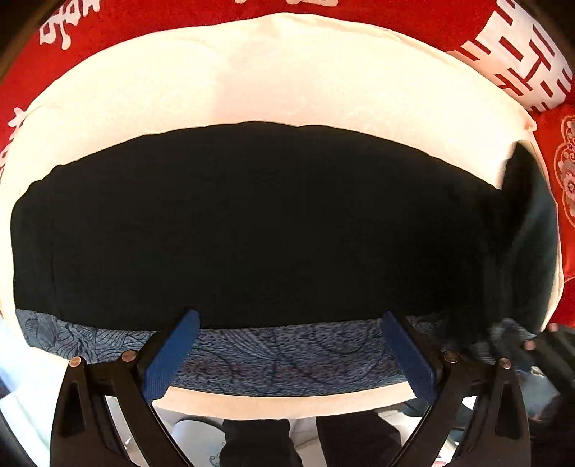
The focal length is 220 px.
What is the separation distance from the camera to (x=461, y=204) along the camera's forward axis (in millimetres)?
214

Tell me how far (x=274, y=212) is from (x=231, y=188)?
0.142ft

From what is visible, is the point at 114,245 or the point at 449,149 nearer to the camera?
the point at 114,245

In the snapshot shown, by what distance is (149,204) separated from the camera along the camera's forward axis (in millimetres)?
172

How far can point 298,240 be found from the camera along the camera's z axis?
189mm

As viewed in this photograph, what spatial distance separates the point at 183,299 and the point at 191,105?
19.9cm

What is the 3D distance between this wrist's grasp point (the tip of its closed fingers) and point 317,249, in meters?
0.071

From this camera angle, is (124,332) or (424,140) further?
(424,140)

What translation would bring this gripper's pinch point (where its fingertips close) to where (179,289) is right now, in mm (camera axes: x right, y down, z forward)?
(-91, 3, 35)

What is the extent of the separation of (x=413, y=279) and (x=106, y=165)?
0.346 metres

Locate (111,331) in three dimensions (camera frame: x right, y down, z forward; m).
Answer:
(-0.176, 0.087, 0.155)

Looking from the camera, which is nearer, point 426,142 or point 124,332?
point 124,332

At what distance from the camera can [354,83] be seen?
0.694 ft

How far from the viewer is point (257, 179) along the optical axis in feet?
0.625

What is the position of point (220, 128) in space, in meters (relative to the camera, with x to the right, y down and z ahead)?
(-0.069, -0.115, 0.192)

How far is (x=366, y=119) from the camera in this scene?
0.211 meters

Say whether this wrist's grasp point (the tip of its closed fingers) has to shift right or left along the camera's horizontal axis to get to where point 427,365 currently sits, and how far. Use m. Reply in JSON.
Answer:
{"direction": "right", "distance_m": 0.048}

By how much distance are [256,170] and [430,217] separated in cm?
18.5

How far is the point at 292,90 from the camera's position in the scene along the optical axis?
202 millimetres

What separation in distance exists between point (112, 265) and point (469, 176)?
1.468 feet

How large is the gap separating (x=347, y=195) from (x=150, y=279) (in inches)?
7.61

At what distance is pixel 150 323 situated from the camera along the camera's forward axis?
161 mm

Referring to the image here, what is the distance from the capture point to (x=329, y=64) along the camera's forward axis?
0.211 metres

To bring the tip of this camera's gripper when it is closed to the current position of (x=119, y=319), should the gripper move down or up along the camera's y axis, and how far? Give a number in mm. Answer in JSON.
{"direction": "down", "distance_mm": 38}

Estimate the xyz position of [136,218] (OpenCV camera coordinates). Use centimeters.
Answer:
(-14.1, -2.3, 16.9)
